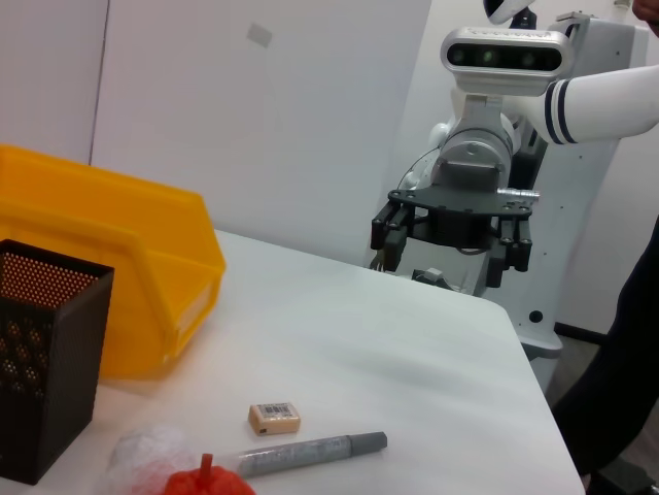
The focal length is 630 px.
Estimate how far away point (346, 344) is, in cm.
61.4
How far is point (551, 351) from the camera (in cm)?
208.7
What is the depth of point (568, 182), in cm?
201.2
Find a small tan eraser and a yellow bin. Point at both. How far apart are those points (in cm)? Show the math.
Small tan eraser: pixel (269, 418), depth ≈ 44.3 cm
Yellow bin: pixel (159, 286), depth ≈ 43.3 cm
Offset across the image ≈ 12.0 cm
Depth offset = 44.3 - 43.3 = 1.0 cm
Total distance = √(offset across the image² + depth offset²) = √(12.0² + 1.0²) = 12.0 cm
